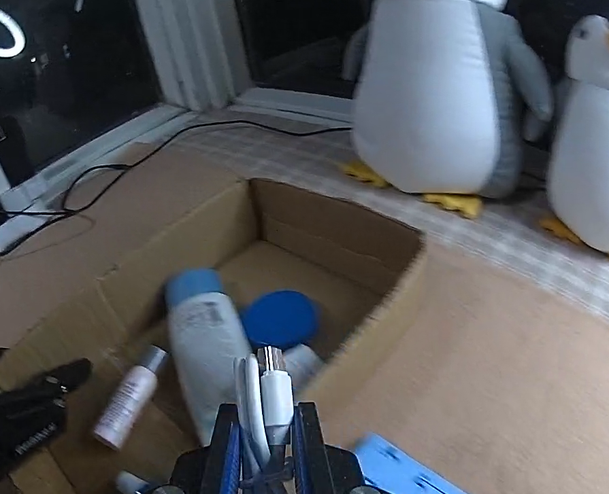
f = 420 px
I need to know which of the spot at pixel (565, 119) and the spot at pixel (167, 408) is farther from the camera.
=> It's the spot at pixel (565, 119).
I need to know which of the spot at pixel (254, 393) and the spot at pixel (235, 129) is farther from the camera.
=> It's the spot at pixel (235, 129).
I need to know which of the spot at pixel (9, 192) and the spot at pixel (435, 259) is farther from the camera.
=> It's the spot at pixel (9, 192).
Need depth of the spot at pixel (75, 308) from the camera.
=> I'd estimate 25.3 centimeters.
